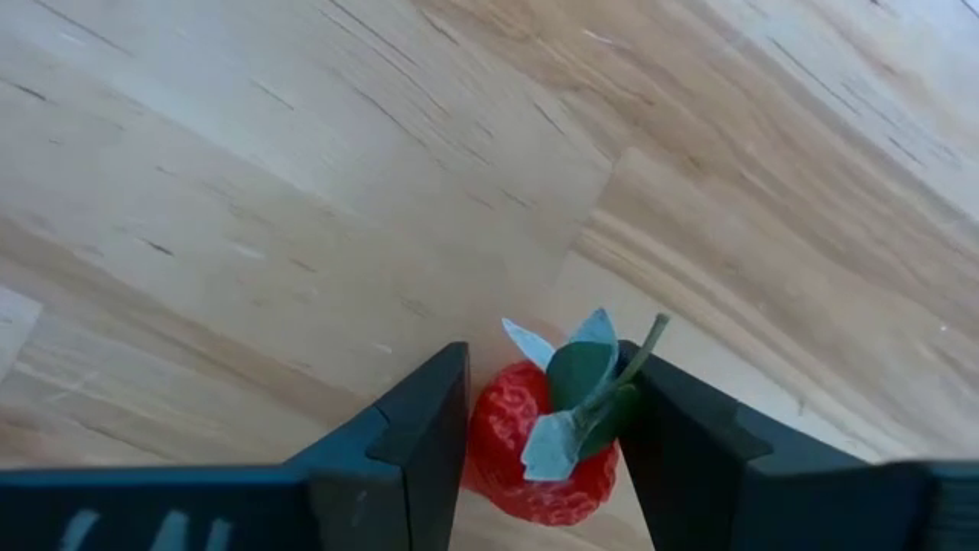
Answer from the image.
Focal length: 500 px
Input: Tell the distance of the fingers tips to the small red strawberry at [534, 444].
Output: approx. 20 millimetres
